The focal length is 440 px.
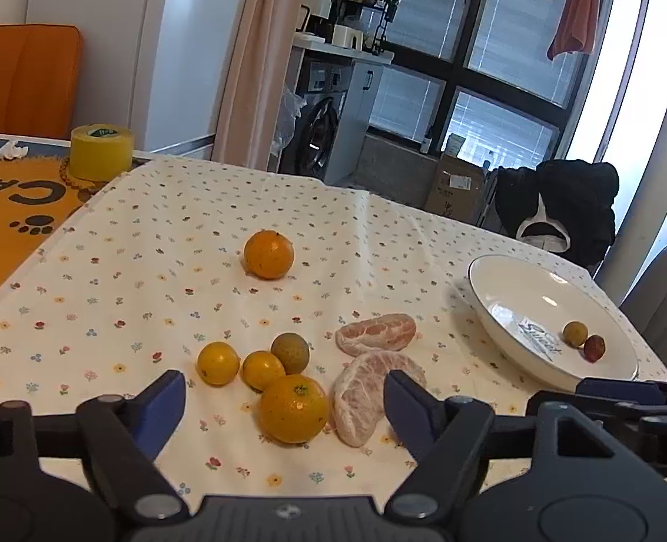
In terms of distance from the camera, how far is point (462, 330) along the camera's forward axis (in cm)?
38.6

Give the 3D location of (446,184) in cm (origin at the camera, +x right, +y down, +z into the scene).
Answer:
(68.1, -51.5, 253.0)

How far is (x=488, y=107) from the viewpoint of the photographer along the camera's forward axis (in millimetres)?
2641

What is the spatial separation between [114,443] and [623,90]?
225.5cm

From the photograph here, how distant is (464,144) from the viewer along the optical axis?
8.961 feet

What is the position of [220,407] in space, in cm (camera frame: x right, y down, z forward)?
(-6.4, 7.9, 23.7)

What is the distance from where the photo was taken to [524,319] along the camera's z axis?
42.8 cm

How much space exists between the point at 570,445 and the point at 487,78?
2.924 m

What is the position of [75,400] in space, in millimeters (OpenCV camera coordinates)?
(-143, 73, 206)

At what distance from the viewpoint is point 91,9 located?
0.801 metres

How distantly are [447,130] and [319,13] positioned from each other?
1.230 metres

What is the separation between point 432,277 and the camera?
1.505 feet

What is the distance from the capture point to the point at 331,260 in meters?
0.423

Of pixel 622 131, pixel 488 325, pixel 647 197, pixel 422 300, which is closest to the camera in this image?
pixel 488 325

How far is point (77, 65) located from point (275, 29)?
0.596 meters

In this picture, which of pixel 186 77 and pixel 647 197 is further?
pixel 647 197

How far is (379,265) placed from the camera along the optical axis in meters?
0.448

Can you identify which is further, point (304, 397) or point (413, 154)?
point (413, 154)

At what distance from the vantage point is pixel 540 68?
238.2 centimetres

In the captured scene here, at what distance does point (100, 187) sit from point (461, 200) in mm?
2346

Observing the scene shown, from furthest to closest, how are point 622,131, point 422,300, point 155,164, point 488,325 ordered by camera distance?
point 622,131, point 155,164, point 422,300, point 488,325

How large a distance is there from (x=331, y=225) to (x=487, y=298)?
190 millimetres
